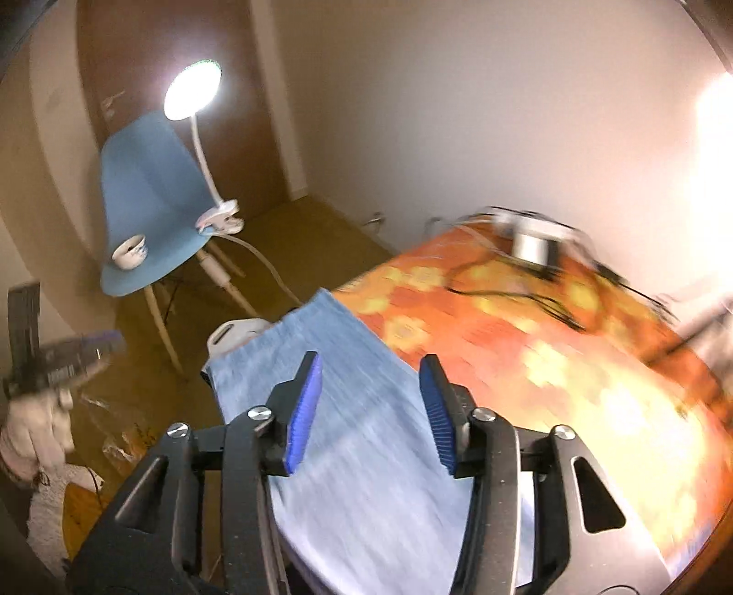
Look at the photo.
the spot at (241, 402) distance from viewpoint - 319 millimetres
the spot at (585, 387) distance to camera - 282 millimetres
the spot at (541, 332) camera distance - 355 millimetres
